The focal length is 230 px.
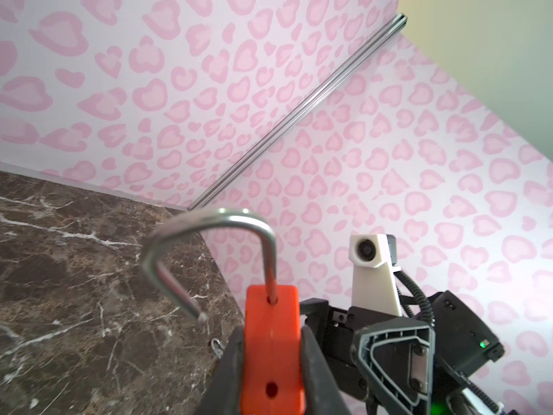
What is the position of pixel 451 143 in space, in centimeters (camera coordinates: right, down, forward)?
(52.3, -18.0, 71.1)

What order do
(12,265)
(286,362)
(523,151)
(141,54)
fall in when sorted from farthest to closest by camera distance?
(523,151), (141,54), (12,265), (286,362)

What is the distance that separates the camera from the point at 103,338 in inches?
14.03

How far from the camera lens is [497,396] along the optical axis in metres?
0.594

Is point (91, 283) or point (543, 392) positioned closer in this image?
point (91, 283)

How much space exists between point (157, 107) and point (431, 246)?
0.802 metres

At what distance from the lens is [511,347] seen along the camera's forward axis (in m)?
0.603

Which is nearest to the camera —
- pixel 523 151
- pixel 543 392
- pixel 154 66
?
pixel 154 66

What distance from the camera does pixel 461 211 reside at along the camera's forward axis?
680 millimetres

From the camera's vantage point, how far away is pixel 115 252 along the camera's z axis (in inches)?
18.50

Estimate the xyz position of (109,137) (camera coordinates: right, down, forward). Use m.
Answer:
(-0.363, -0.143, 0.494)

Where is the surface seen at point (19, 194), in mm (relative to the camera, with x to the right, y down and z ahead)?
(-433, -20, 378)

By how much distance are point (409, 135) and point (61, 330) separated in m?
0.919

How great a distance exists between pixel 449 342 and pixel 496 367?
1.927ft

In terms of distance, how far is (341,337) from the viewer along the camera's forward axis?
0.237 meters

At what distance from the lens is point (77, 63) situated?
370 millimetres

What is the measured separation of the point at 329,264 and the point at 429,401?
0.591m

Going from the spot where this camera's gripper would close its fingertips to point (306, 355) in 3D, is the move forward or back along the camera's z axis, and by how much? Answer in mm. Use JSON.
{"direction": "back", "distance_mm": 18}

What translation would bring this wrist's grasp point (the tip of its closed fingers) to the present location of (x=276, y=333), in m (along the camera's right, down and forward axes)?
(0.003, -0.008, -0.009)

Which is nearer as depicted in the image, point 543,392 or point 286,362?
point 286,362

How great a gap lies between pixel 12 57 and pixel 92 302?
360mm

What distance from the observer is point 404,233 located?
2.333 feet

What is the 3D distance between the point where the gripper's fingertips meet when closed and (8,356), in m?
0.367

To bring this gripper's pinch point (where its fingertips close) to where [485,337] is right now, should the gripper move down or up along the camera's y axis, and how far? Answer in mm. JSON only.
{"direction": "down", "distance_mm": 66}

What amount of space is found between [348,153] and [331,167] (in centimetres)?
7.0

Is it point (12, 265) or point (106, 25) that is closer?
point (12, 265)

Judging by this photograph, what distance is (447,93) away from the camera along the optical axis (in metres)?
0.731
